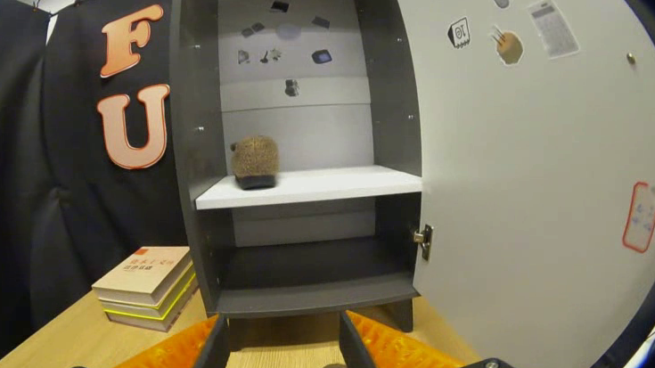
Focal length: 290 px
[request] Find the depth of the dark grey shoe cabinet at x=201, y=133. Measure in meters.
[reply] 0.426 meters
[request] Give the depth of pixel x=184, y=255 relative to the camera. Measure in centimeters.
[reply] 56.0 centimeters
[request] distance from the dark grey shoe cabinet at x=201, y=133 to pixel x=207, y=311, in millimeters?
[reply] 314 millimeters
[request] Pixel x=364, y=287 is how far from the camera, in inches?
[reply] 16.3 inches
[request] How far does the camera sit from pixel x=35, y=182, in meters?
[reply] 0.613 meters
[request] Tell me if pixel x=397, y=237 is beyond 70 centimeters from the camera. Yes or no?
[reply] No
